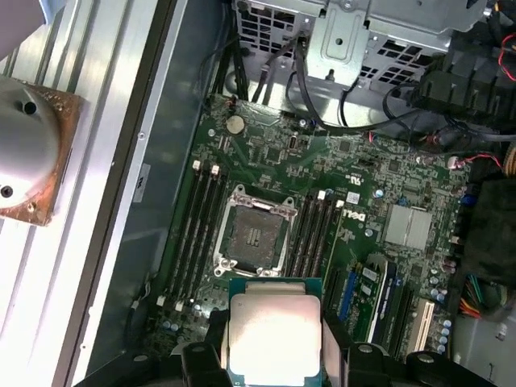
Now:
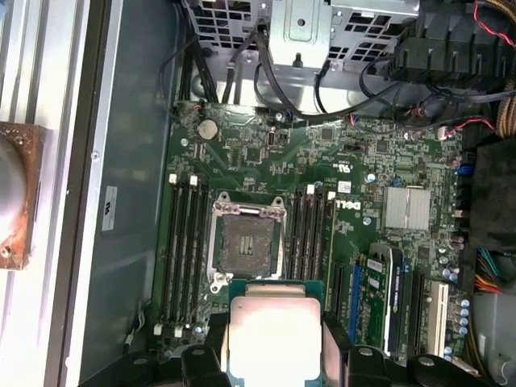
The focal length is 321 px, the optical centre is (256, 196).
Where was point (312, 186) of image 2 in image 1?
[323, 192]
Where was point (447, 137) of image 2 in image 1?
[456, 167]
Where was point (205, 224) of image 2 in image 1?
[219, 212]
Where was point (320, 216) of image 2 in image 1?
[326, 221]
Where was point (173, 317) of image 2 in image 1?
[176, 292]
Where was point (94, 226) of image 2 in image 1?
[131, 198]
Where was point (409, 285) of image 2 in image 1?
[398, 298]
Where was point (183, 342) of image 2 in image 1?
[181, 317]
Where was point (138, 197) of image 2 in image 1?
[164, 177]
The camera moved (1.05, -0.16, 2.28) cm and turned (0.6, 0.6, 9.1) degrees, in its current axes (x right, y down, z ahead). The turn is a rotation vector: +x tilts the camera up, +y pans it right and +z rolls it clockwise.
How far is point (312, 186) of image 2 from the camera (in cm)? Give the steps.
In image 1: (323, 192)
Lens distortion: small
Corrected for the turn = (323, 192) rotated by (-0.6, -0.6, -9.1) degrees = (318, 185)
Disparity in x = 318 - 312 = 6 px, too small to triangulate
Depth ≈ 31.1 cm
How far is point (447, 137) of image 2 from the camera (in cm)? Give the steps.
In image 1: (456, 167)
Lens distortion: small
Corrected for the turn = (456, 167) rotated by (-0.6, -0.6, -9.1) degrees = (444, 140)
Disparity in x = 444 - 447 = -3 px, too small to triangulate
Depth ≈ 33.2 cm
